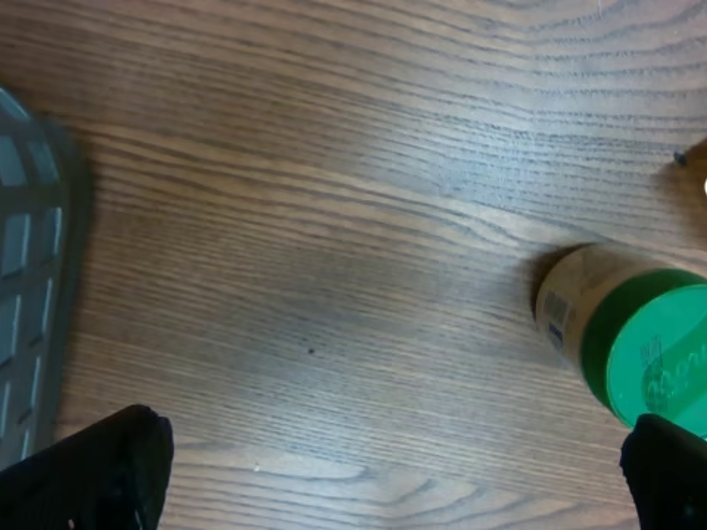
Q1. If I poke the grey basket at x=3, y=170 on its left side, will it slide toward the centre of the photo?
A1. Yes.

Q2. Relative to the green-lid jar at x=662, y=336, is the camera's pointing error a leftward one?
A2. Yes.

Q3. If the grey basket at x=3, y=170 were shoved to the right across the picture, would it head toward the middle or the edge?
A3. The middle.

